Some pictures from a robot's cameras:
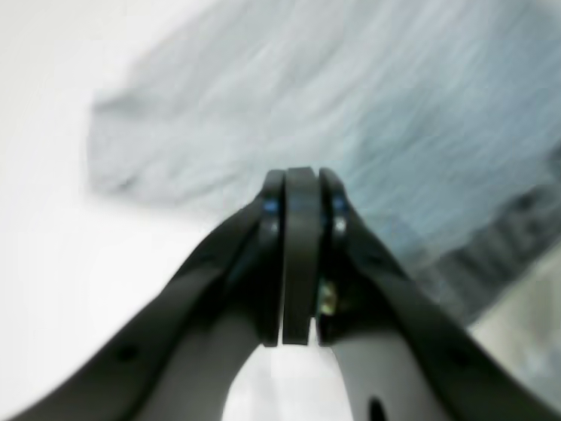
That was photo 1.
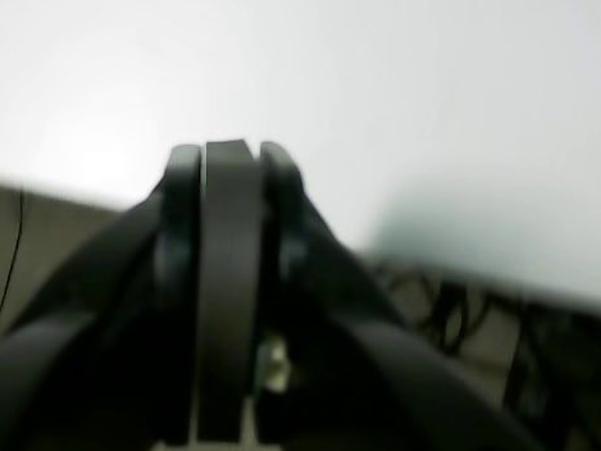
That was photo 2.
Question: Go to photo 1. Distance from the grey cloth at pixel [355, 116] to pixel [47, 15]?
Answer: Estimated: 6.3 inches.

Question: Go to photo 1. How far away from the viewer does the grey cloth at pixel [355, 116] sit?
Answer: I'd estimate 8.1 inches.

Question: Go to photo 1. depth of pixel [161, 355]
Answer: About 2.4 inches.

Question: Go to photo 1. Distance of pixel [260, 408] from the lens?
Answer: About 7.6 inches from the camera.

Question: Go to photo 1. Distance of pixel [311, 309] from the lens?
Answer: It's about 3.8 inches away.

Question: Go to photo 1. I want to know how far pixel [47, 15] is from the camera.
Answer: 8.2 inches.

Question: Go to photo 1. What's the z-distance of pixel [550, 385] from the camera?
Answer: About 7.5 inches from the camera.

